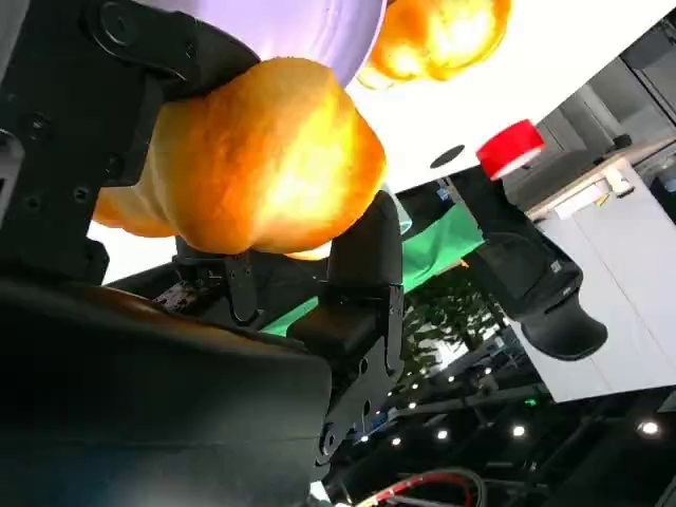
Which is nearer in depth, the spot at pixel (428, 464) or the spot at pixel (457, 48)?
Looking at the spot at pixel (428, 464) and the spot at pixel (457, 48), the camera sits closer to the spot at pixel (457, 48).
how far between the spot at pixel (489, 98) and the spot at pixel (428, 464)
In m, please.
Between the spot at pixel (489, 98) and the spot at pixel (428, 464), the distance is 5.53 m.
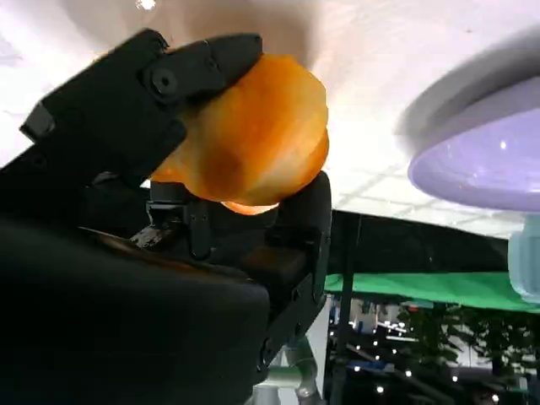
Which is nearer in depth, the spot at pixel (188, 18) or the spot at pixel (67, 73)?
Looking at the spot at pixel (188, 18) and the spot at pixel (67, 73), the camera sits closer to the spot at pixel (188, 18).
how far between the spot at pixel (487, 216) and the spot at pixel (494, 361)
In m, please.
Between the spot at pixel (487, 216) and the spot at pixel (494, 361), the distance is 5.02 m.
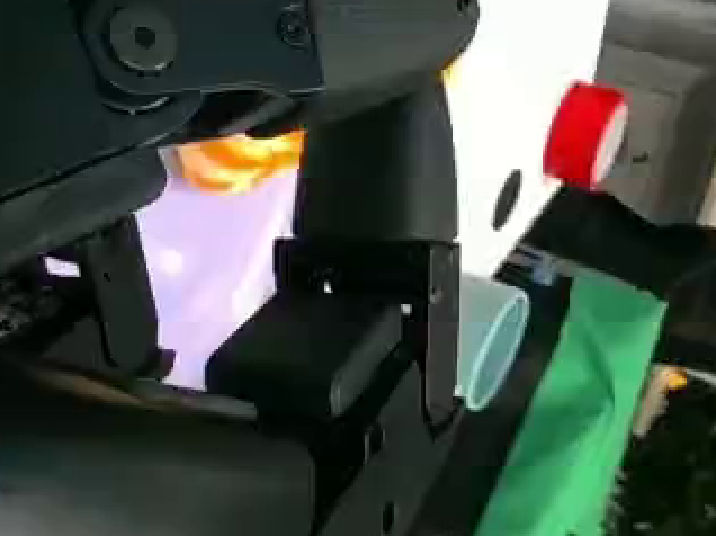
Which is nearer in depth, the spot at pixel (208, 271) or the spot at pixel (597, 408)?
Looking at the spot at pixel (208, 271) and the spot at pixel (597, 408), the camera sits closer to the spot at pixel (208, 271).
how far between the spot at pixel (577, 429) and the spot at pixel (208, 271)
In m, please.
Between the spot at pixel (577, 429) and the spot at pixel (208, 271), the distance is 0.84 m.
